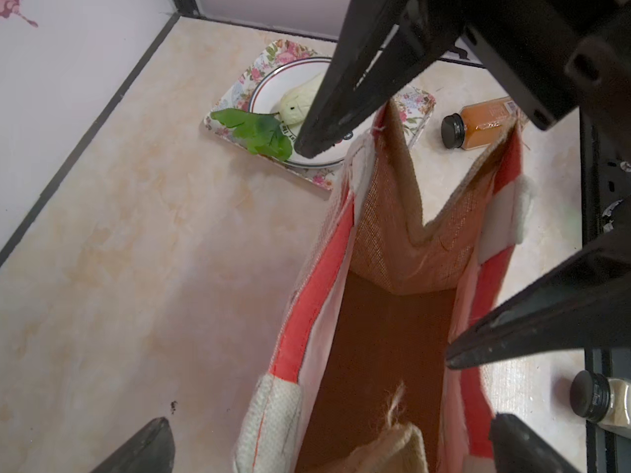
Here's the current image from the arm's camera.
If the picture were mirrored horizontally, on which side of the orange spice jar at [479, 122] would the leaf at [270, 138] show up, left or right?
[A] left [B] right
B
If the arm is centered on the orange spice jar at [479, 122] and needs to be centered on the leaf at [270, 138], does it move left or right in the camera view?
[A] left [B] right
A
